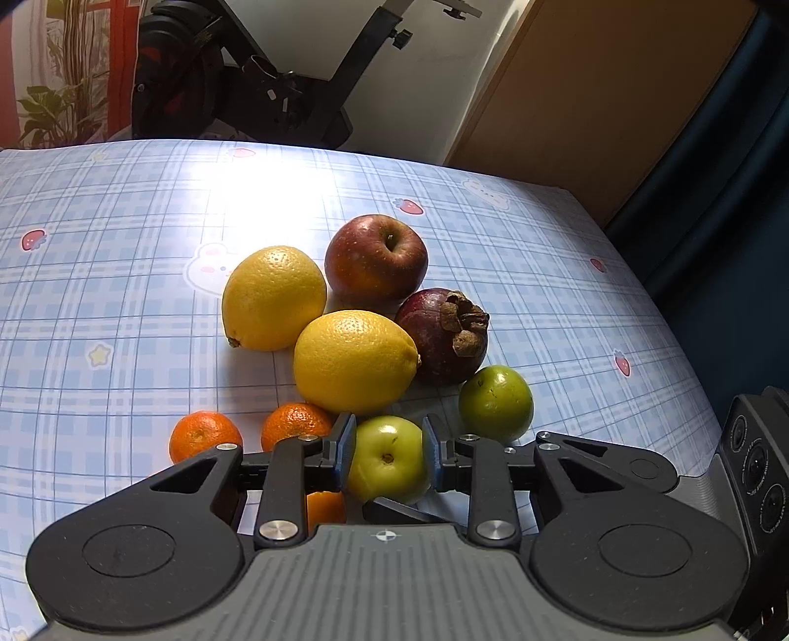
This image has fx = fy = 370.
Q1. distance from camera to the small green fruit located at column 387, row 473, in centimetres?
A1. 16.0 cm

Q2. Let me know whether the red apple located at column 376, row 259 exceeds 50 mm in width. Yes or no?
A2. yes

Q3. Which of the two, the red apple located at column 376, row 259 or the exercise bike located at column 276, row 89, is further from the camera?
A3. the exercise bike

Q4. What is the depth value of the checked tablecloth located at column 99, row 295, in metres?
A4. 0.192 m

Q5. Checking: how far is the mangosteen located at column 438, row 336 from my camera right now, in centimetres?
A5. 20.3 cm

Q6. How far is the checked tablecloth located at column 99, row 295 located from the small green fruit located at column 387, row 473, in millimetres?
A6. 215 mm

